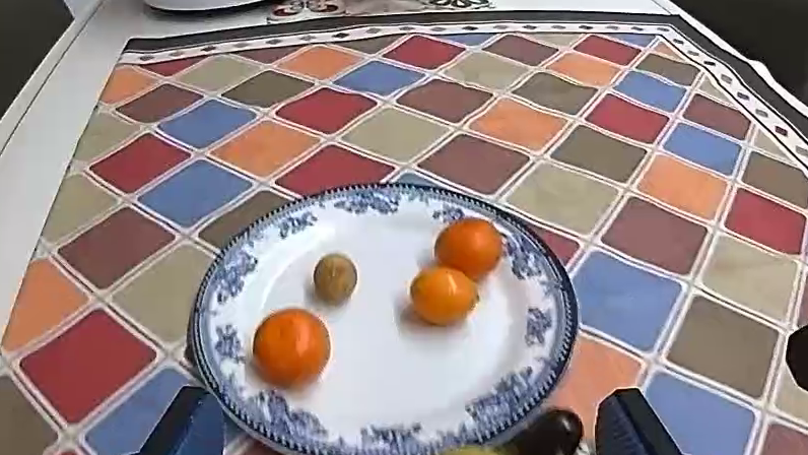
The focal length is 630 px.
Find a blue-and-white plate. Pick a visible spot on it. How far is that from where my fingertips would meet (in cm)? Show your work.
Where the fingertips would meet: pixel (408, 398), depth ≈ 13.1 cm
Blue-and-white plate: pixel (402, 390), depth ≈ 31.7 cm
Forward = object depth − fingertip depth = 31.7 − 13.1 = 18.6 cm
Right of the fingertips ≈ -0.3 cm
Down from the fingertips ≈ 4.5 cm
Straight-line distance = √(forward² + right² + down²) = √(18.6² + (-0.3)² + 4.5²) = 19.1 cm
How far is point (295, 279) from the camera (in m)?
0.377
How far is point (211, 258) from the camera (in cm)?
39.7
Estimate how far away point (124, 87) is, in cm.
59.2
